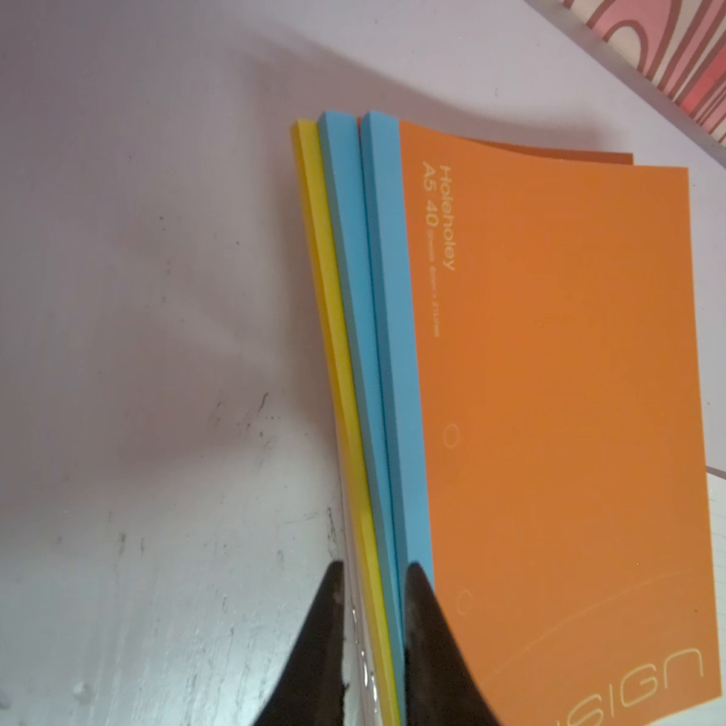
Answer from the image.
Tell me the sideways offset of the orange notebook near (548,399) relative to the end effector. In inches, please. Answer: 2.4 right
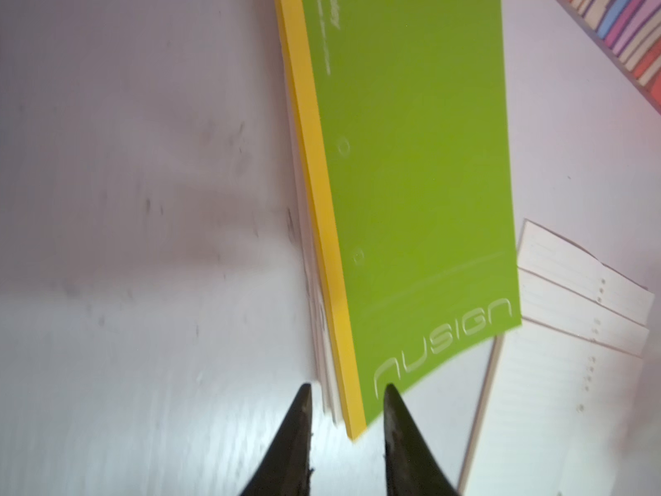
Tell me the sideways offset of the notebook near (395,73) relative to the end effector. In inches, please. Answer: 1.0 right
